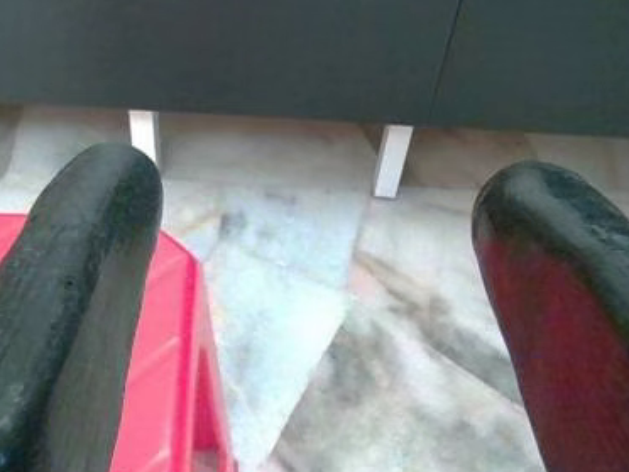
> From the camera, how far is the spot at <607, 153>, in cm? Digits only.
129.8
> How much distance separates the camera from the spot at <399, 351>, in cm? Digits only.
96.6
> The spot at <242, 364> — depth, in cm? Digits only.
92.7
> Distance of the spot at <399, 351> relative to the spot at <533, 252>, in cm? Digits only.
89.7
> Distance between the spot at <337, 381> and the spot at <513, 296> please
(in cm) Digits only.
85.1
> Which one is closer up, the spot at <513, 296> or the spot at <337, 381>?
spot at <513, 296>
